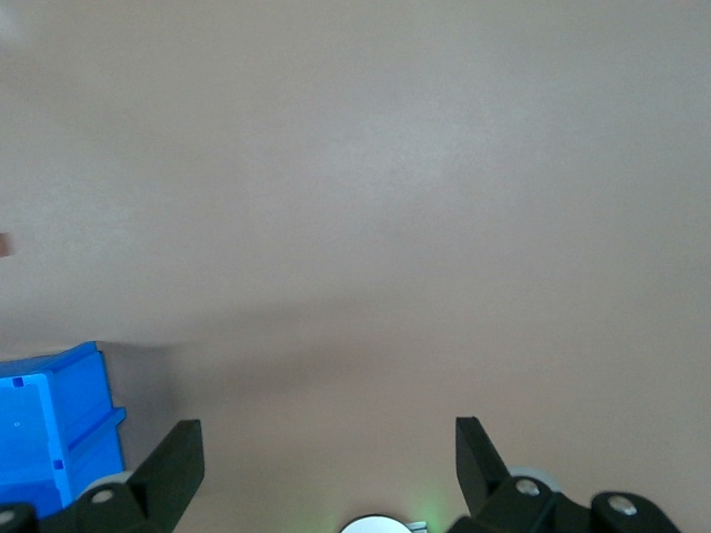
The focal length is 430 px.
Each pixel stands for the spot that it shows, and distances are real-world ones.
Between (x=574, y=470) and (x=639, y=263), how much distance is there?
0.358 m

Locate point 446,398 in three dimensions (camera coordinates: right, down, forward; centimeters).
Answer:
(14.3, 21.2, 69.9)

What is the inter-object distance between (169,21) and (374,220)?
421 mm

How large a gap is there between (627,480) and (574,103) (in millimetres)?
622

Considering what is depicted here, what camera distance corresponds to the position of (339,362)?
69.2 centimetres

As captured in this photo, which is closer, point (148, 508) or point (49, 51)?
point (148, 508)

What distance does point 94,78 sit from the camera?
0.637m

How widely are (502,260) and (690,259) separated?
0.971 ft

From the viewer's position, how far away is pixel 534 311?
2.231ft

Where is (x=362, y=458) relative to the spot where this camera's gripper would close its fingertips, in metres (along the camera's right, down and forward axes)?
(0.018, 0.257, 0.550)

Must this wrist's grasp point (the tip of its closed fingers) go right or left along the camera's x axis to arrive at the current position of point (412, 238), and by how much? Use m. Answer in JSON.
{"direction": "right", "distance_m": 0.095}

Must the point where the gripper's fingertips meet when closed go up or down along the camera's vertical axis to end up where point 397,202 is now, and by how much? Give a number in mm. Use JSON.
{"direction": "up", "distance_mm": 160}

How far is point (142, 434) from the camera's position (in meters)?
0.710

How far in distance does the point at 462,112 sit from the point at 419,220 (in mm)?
172

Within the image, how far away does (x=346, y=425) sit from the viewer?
70.6 centimetres

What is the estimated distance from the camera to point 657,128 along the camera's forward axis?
64.3 centimetres

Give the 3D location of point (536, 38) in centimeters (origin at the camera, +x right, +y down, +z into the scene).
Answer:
(26.2, -33.9, 62.7)

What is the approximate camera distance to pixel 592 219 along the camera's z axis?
2.168 ft

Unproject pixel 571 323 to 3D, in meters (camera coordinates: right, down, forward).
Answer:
(0.340, 0.088, 0.682)

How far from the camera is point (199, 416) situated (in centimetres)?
70.5

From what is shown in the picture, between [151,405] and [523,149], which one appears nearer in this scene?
[523,149]

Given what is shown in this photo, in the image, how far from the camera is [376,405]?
0.701 meters

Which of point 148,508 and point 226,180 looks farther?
point 226,180

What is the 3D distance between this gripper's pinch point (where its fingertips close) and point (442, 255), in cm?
53.1

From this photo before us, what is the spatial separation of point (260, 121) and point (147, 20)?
8.62 inches
